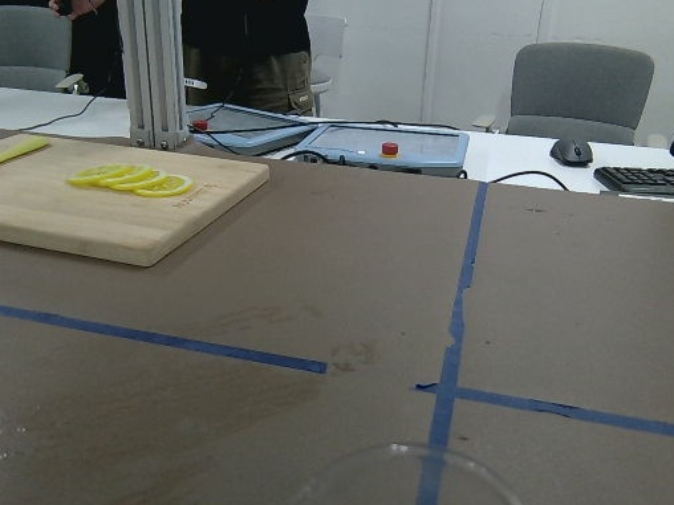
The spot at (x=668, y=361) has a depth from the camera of 15.1 inches.
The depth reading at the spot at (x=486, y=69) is 96.7 inches.
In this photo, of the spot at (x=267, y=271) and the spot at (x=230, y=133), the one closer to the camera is the spot at (x=267, y=271).
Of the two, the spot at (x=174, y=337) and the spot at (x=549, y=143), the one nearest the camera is the spot at (x=174, y=337).
